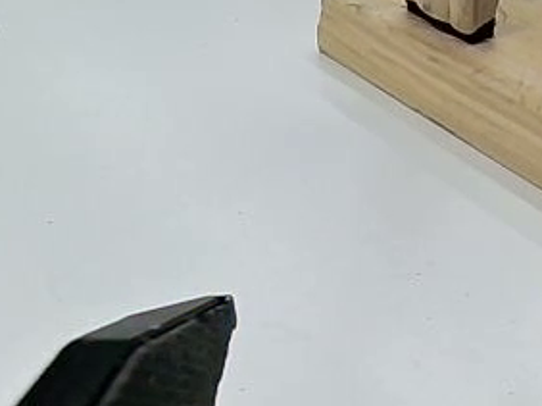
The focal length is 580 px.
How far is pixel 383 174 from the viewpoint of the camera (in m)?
0.217

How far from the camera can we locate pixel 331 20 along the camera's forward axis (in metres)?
0.255

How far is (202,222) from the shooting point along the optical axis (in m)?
0.202

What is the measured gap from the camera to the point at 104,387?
0.230 feet

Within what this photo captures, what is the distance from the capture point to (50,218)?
8.07 inches

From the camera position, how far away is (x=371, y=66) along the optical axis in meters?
0.249

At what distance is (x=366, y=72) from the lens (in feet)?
0.830

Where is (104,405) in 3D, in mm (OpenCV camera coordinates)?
(-18, 23, 68)

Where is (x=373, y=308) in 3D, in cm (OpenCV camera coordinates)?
(3.0, 3.1, 17.1)

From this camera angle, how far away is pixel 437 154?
223mm

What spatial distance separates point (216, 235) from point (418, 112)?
0.335 ft

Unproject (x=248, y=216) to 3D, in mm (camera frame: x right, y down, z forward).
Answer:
(-7, 5, 204)

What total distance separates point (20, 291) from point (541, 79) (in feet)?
0.593

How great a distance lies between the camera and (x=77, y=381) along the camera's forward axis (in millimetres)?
71
